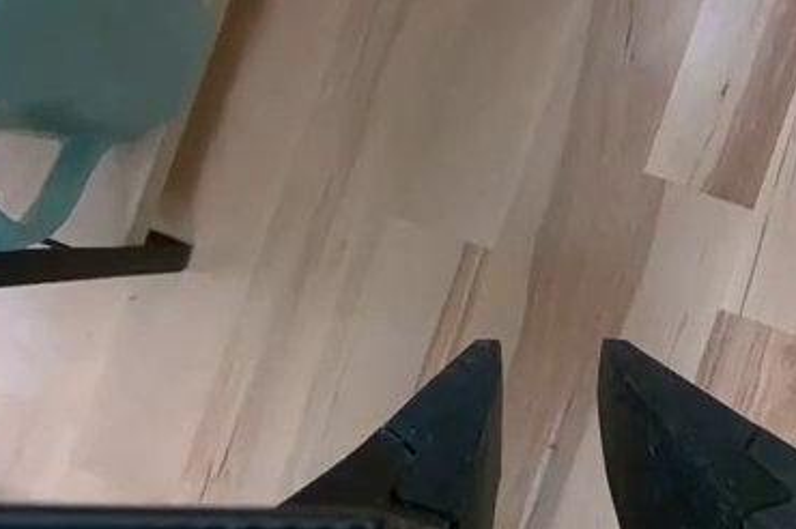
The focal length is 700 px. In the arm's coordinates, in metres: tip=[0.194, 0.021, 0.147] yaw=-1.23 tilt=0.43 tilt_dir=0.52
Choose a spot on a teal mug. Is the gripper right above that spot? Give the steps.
Teal mug: at (5, 16)
Spot straight below the gripper: (556, 333)
Offset right in the image: about -0.115 m
Offset up in the image: about 0.071 m
Image right, in the arm's axes = (cos(yaw), sin(yaw)) = (cos(-1.23), sin(-1.23)) = (0.334, -0.942)
Image up, in the arm's axes = (-sin(yaw), cos(yaw)) = (0.942, 0.334)
Move = offset right * image right + offset up * image up = -0.115 * (0.334, -0.942) + 0.071 * (0.942, 0.334) = (0.028, 0.132) m
Goal = tip + move = (0.194, 0.021) + (0.028, 0.132) = (0.222, 0.153) m
Distance to move = sqrt(0.028^2 + 0.132^2) = 0.135 m
Lined up (within 0.02 m)? 0.135 >= 0.02, so no
